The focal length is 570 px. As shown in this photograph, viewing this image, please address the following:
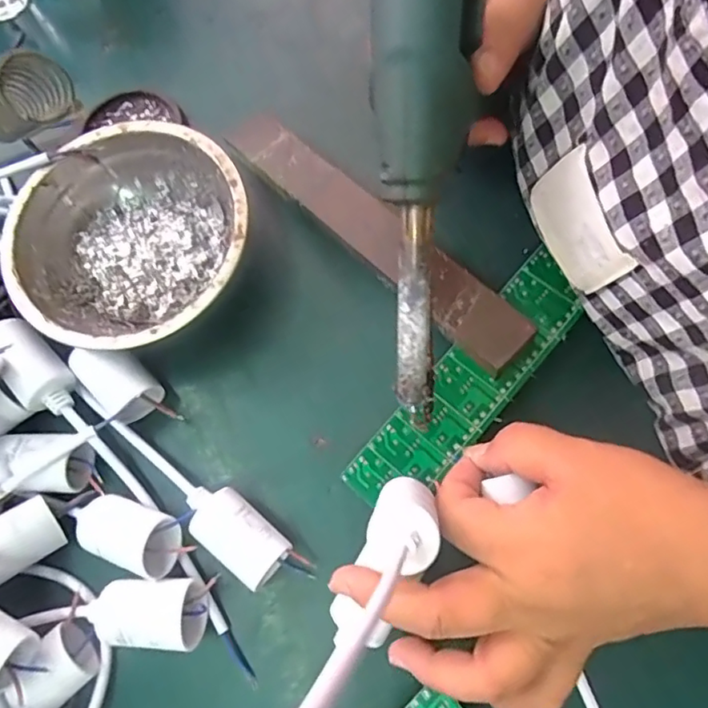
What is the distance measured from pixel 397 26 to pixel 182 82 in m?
0.21

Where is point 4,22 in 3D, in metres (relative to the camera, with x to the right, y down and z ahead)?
(-0.239, -0.227, 0.389)

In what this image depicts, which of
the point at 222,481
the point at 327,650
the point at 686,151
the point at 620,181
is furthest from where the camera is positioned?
the point at 222,481

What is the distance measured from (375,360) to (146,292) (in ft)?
0.43

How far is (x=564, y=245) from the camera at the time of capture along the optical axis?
0.26m

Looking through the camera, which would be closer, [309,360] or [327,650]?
[327,650]

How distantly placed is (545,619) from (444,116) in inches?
7.54

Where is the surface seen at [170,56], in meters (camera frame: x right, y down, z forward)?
(-0.119, -0.194, 0.371)

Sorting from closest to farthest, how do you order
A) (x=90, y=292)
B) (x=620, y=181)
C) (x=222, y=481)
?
(x=620, y=181)
(x=222, y=481)
(x=90, y=292)

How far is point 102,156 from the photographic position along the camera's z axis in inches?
12.60

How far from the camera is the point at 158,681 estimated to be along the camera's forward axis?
26.8 cm

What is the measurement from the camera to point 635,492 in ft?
0.69

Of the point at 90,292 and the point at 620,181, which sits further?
the point at 90,292

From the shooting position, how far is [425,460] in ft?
0.90

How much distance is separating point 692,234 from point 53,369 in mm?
285

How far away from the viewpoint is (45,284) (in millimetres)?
306

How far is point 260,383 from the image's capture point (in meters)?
0.31

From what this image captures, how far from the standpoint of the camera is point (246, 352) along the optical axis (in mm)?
310

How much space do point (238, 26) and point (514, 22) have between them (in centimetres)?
21.2

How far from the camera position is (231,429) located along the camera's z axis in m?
0.30

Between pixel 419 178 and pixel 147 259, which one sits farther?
pixel 147 259

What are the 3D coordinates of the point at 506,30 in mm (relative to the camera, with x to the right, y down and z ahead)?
(63, -134, 235)

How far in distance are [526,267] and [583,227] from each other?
0.184ft
